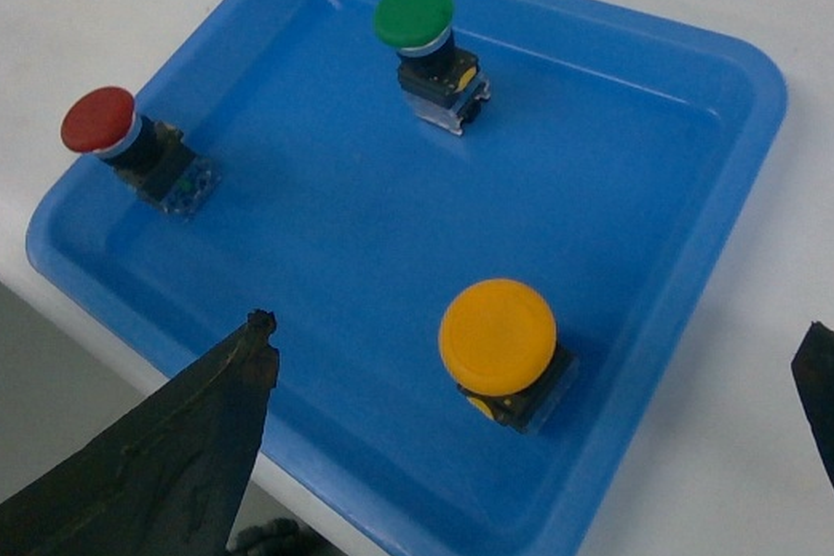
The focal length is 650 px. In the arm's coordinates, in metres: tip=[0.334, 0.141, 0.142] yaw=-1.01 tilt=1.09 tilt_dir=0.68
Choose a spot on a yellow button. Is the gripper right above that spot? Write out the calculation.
Yellow button: at (500, 352)
Spot straight below the gripper: (599, 481)
Gap right in the image ≈ -0.026 m
Gap up in the image ≈ 0.033 m
Image right, in the arm's axes = (cos(yaw), sin(yaw)) = (cos(-1.01), sin(-1.01)) = (0.532, -0.847)
Image up, in the arm's axes = (-sin(yaw), cos(yaw)) = (0.847, 0.532)
Move = gap right * image right + gap up * image up = -0.026 * (0.532, -0.847) + 0.033 * (0.847, 0.532) = (0.014, 0.040) m
New position = tip + move = (0.334, 0.141) + (0.014, 0.040) = (0.348, 0.181) m
Distance to move = sqrt(0.014^2 + 0.040^2) = 0.042 m
Lined up (within 0.02 m)? 0.042 >= 0.02, so no
